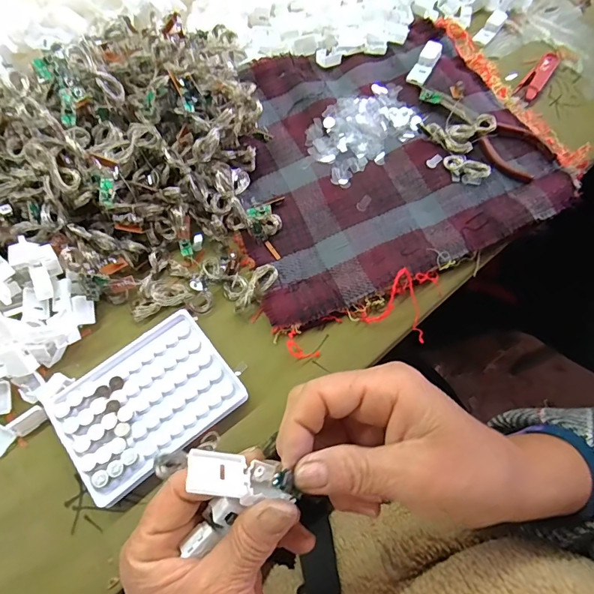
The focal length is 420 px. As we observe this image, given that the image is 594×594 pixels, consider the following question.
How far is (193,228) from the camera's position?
1.309 ft

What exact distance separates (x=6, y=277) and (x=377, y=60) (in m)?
0.437

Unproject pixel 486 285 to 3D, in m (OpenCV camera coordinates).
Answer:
(0.309, -0.019, 0.687)

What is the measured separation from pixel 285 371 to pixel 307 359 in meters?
0.022

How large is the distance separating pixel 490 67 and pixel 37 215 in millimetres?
489

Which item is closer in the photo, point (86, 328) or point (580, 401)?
point (86, 328)

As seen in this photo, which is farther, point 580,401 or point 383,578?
point 580,401

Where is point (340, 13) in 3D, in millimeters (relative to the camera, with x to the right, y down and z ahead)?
(51, -337, 500)

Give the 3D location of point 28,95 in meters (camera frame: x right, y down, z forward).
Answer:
(-0.214, -0.160, 0.336)

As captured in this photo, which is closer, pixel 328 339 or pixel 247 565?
pixel 247 565

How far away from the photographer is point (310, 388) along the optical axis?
0.667 ft

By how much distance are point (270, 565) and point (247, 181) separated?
14.33 inches

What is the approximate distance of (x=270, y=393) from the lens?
343 mm

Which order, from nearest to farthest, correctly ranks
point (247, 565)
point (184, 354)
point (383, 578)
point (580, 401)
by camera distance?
point (247, 565) < point (383, 578) < point (184, 354) < point (580, 401)

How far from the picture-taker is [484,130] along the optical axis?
420 millimetres

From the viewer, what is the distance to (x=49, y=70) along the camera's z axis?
344mm

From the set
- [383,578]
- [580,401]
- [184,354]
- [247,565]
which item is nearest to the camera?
[247,565]

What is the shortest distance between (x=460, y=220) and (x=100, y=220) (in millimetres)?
335

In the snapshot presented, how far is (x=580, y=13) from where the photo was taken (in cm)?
55.2

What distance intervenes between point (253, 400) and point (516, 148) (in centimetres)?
35.7

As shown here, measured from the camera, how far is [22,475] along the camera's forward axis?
0.321 meters

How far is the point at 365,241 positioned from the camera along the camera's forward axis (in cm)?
38.5

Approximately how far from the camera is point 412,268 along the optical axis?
371 millimetres
